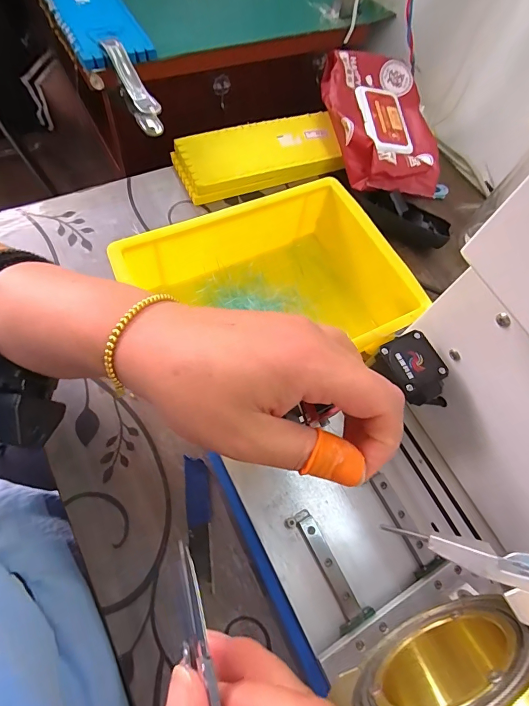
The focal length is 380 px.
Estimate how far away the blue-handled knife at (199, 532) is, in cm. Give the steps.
Opposite edges: (197, 458), (201, 584)
Real size across the view ≈ 10.3 cm
Apparent size = √((201 − 197)² + (584 − 458)²) = 126 px
Depth = focal length × real size / apparent size = 380 × 10.3 / 126 = 31.1 cm
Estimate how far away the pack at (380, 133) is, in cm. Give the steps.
Opposite edges: (356, 50), (402, 193)
Real size across the view ≈ 18.4 cm
Apparent size = √((402 − 356)² + (193 − 50)²) = 150 px
Depth = focal length × real size / apparent size = 380 × 18.4 / 150 = 46.6 cm
